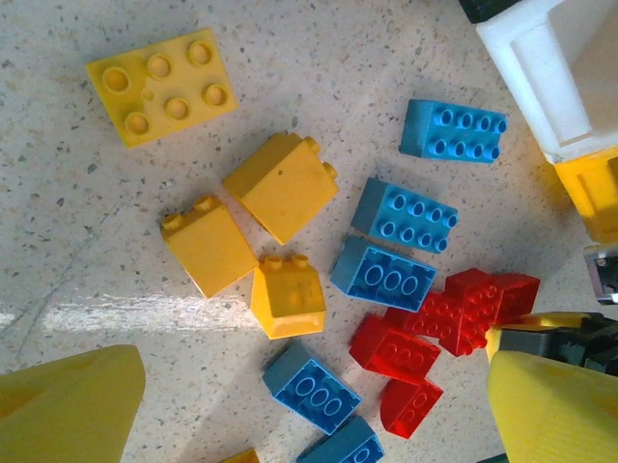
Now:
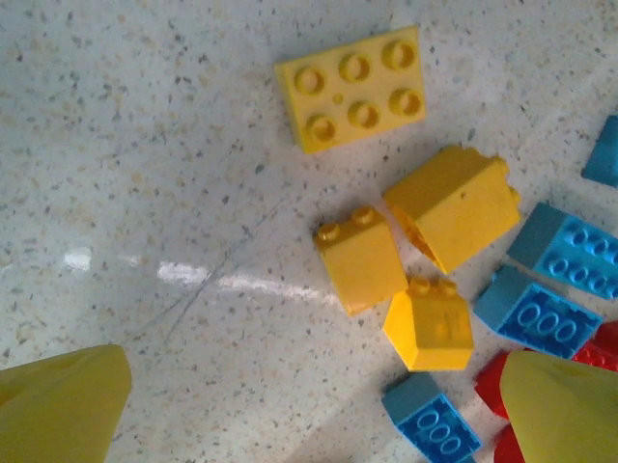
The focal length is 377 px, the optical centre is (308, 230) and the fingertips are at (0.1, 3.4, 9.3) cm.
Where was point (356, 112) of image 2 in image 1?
[167, 106]
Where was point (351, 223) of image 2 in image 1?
[193, 211]
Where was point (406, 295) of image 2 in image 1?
[260, 272]
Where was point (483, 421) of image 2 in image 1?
[366, 382]
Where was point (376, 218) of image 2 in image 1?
[214, 204]
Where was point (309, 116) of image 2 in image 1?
[121, 112]
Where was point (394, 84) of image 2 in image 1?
[199, 79]
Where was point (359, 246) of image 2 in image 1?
[202, 231]
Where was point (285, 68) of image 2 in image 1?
[89, 68]
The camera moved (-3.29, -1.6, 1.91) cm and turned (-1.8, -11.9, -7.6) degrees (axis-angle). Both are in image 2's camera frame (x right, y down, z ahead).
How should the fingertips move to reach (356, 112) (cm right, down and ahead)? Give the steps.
In image 1: (167, 106)
Lens distortion: small
Corrected for the turn = (167, 106) rotated by (1.8, 11.9, 7.6) degrees = (267, 87)
Parallax in x = 267 - 356 = -89 px
Pixels from centre = 267 - 308 = -41 px
Depth = (focal length · move right - pixels from centre · move ahead) / parallax = (377 · (-3.29) - (-41) · 1.91) / (-89) = (-1240.33 - (-78.31)) / (-89) = -1162.02 / (-89) = 13.1 cm
Right of the camera = (x - centre x) · depth / focal length = (356 - 308) · 13.1 / 377 = 1.7 cm
Down from the camera = (y - centre y) · depth / focal length = (112 - 230) · 13.1 / 377 = -4.1 cm
Offset = (right, down, depth) - fingertips = (1.7, -4.1, 13.1) - (0.1, 3.4, 9.3) = (1.6, -7.5, 3.8) cm
Between the fingers? no
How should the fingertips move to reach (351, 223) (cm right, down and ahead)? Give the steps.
In image 1: (193, 211)
Lens distortion: small
Corrected for the turn = (193, 211) rotated by (1.8, 11.9, 7.6) degrees = (278, 191)
Parallax in x = 278 - 351 = -73 px
Pixels from centre = 278 - 308 = -30 px
Depth = (focal length · move right - pixels from centre · move ahead) / parallax = (377 · (-3.29) - (-30) · 1.91) / (-73) = (-1240.33 - (-57.3)) / (-73) = -1183.03 / (-73) = 16.2 cm
Right of the camera = (x - centre x) · depth / focal length = (351 - 308) · 16.2 / 377 = 1.8 cm
Down from the camera = (y - centre y) · depth / focal length = (223 - 230) · 16.2 / 377 = -0.3 cm
Offset = (right, down, depth) - fingertips = (1.8, -0.3, 16.2) - (0.1, 3.4, 9.3) = (1.7, -3.7, 6.9) cm
Between the fingers? no
